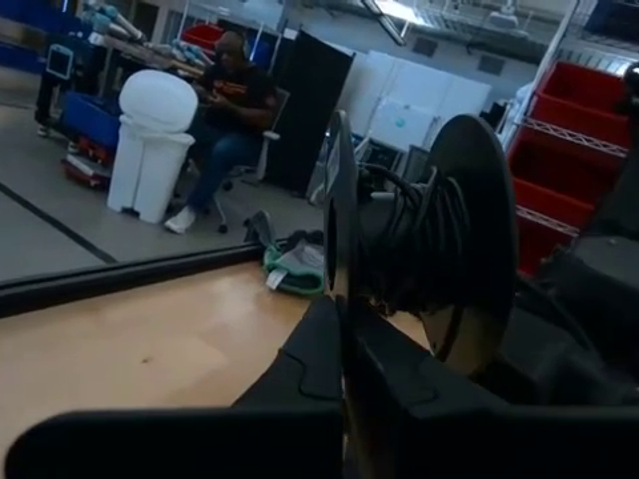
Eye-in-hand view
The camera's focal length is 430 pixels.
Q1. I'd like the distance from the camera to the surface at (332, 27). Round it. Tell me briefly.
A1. Somewhere near 5.0 m.

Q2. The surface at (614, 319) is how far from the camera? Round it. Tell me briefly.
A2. 0.2 m, roughly.

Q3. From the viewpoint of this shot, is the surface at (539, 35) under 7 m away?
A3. yes

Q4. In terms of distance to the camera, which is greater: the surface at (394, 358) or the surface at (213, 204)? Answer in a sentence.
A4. I'd go with the surface at (213, 204).

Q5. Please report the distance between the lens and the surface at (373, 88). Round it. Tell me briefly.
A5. Maybe 4.8 m.

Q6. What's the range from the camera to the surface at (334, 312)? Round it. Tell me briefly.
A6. About 0.1 m.

